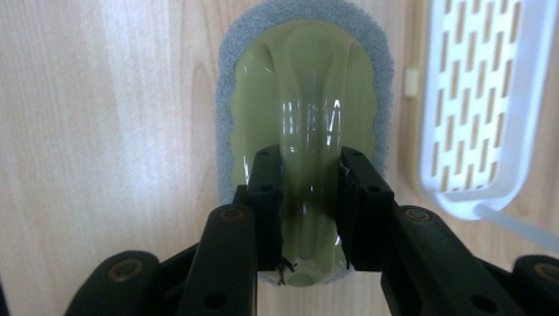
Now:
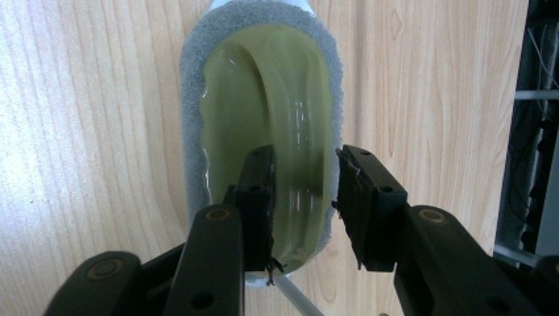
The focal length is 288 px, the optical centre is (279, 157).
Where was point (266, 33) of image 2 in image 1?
moved
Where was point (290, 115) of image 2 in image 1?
moved
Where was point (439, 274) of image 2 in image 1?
on the gripper
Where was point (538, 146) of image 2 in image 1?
out of view
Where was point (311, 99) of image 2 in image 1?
moved
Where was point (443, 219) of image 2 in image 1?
on the gripper
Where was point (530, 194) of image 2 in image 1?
out of view
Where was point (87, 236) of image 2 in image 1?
hidden
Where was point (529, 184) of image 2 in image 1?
out of view
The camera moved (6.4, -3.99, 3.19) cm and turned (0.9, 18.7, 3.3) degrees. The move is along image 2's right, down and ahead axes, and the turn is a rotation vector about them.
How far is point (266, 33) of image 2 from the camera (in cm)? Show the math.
In image 1: it moved, so can't triangulate
Estimated depth: about 9.5 cm
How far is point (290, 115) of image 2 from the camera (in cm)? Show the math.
In image 1: it moved, so can't triangulate
Estimated depth: about 9.3 cm
